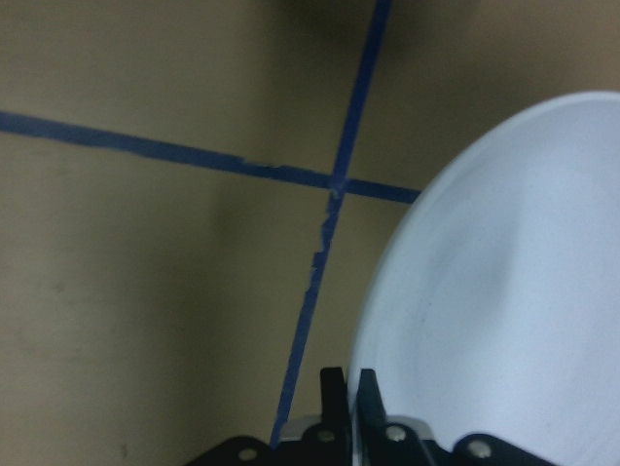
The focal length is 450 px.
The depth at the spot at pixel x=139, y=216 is 263mm.
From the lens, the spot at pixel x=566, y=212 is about 170mm away.
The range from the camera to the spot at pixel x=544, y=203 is 166mm.
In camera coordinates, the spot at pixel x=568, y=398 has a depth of 188mm.
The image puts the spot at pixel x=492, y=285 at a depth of 170mm.
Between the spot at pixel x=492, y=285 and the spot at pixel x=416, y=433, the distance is 76mm.
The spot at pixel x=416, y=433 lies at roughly 114mm from the camera.
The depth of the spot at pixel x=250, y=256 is 290mm.
